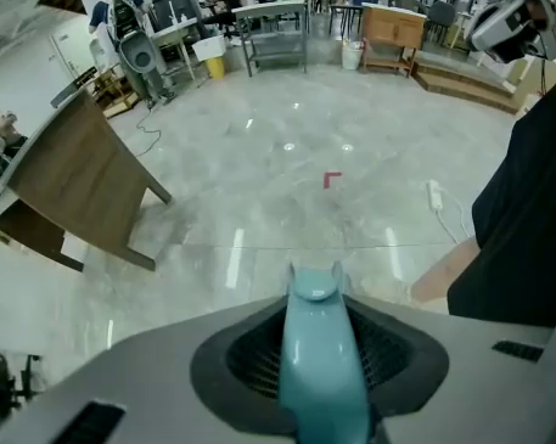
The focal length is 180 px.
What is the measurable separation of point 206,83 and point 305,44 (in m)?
1.282

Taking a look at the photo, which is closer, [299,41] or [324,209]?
[324,209]

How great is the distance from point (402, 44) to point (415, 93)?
1.838ft

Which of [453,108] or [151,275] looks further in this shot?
[453,108]

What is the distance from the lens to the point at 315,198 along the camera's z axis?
880 millimetres

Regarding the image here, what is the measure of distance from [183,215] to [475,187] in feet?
5.713

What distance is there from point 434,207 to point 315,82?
61.74 inches

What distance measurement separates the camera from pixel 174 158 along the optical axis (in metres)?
1.232

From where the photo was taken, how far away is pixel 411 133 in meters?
0.963

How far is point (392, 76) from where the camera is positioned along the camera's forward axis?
1393 mm

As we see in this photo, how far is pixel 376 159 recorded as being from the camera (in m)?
0.915

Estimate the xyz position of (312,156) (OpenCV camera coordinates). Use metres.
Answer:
(0.193, -0.387, 1.006)

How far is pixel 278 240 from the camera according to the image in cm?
82.2

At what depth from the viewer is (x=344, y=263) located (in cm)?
72.1

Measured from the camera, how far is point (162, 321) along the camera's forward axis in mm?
745

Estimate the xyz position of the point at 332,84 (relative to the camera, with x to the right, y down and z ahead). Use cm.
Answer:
(47.3, -130.7, 138.7)

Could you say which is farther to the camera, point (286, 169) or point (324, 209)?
point (286, 169)

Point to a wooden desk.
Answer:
[68, 187]
